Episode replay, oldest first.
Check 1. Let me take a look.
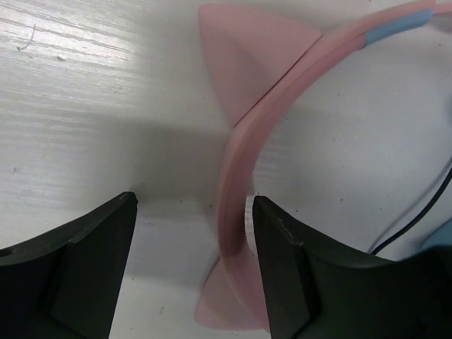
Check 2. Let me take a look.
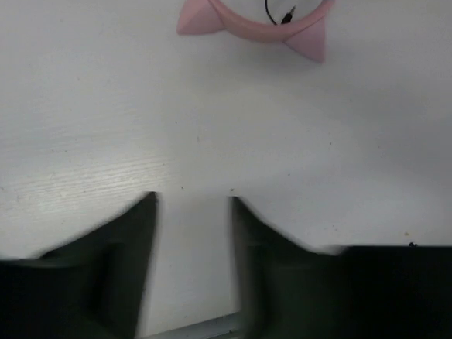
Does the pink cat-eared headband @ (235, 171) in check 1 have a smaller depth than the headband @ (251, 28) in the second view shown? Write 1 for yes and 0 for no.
1
